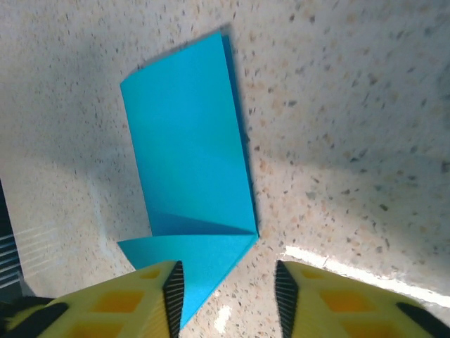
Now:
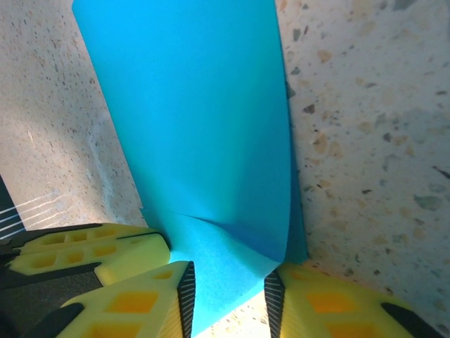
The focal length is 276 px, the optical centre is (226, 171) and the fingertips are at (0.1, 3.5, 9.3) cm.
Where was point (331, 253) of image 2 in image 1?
[271, 232]
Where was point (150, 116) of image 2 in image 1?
[165, 152]
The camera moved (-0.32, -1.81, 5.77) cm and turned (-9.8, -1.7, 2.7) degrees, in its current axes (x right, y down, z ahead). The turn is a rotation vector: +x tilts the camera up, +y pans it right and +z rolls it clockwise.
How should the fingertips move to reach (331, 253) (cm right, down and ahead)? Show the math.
Match in image 1: (271, 232)
Lens distortion: small
Without the rotation = (271, 232) rotated by (9.8, 1.7, -2.7) degrees = (280, 182)
Disparity in y = 182 - 253 = -71 px
Pixels from centre = 182 - 171 = 11 px
Depth = (focal length · move down - pixels from centre · move ahead) / disparity = (276 · (-1.81) - 11 · 5.77) / (-71) = (-499.56 - 63.47) / (-71) = -563.03 / (-71) = 7.9 cm
Right of the camera = (x - centre x) · depth / focal length = (331 - 226) · 7.9 / 276 = 3.0 cm
Down from the camera = (y - centre y) · depth / focal length = (253 - 171) · 7.9 / 276 = 2.3 cm
Offset = (right, down, depth) - fingertips = (3.0, 2.3, 7.9) - (0.1, 3.5, 9.3) = (2.9, -1.2, -1.4) cm
Between the fingers? maybe
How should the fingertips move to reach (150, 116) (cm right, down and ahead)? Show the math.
Match in image 1: (165, 152)
Lens distortion: small
Without the rotation = (165, 152) rotated by (9.8, 1.7, -2.7) degrees = (170, 107)
Disparity in x = 170 - 150 = 20 px
Pixels from centre = 170 - 226 = -56 px
Depth = (focal length · move right - pixels from centre · move ahead) / disparity = (276 · (-0.32) - (-56) · 5.77) / 20 = (-88.32 - (-323.12)) / 20 = 234.8 / 20 = 11.7 cm
Right of the camera = (x - centre x) · depth / focal length = (150 - 226) · 11.7 / 276 = -3.2 cm
Down from the camera = (y - centre y) · depth / focal length = (116 - 171) · 11.7 / 276 = -2.3 cm
Offset = (right, down, depth) - fingertips = (-3.2, -2.3, 11.7) - (0.1, 3.5, 9.3) = (-3.3, -5.8, 2.4) cm
Between the fingers? no
